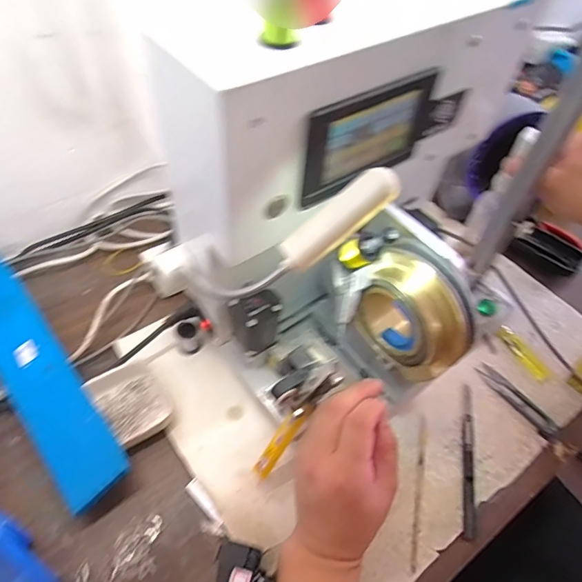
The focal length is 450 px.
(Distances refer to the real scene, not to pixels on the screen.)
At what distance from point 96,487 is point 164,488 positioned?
0.066m

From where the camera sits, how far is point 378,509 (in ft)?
1.116

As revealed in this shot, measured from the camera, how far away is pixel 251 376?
0.510 metres

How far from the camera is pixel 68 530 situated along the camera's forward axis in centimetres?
41.9

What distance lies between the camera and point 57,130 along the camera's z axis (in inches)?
20.96

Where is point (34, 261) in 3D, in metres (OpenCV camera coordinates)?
(-0.335, -0.039, 0.584)

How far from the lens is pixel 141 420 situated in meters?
0.476

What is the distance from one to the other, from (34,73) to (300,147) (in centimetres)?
34.7

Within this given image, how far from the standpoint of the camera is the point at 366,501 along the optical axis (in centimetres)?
33.0

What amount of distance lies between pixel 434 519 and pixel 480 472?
0.245 ft

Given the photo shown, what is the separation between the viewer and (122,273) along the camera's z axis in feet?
2.013

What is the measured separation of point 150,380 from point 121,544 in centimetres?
16.2

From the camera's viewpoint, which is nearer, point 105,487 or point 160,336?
point 105,487

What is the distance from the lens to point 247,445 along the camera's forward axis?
469 millimetres

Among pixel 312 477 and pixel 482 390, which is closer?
pixel 312 477

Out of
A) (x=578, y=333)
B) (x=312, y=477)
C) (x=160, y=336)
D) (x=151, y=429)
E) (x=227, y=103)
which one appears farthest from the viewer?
(x=578, y=333)

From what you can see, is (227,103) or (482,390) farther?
(482,390)

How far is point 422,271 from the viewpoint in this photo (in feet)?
1.224

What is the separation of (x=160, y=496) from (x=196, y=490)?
36 millimetres

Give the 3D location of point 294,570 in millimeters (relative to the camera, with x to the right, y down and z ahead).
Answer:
(2, 218, 348)

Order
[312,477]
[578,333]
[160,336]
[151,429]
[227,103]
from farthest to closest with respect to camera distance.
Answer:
[578,333]
[160,336]
[151,429]
[312,477]
[227,103]

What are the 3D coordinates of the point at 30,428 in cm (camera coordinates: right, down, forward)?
(-25.7, 13.6, 44.3)

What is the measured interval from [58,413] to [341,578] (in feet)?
1.003
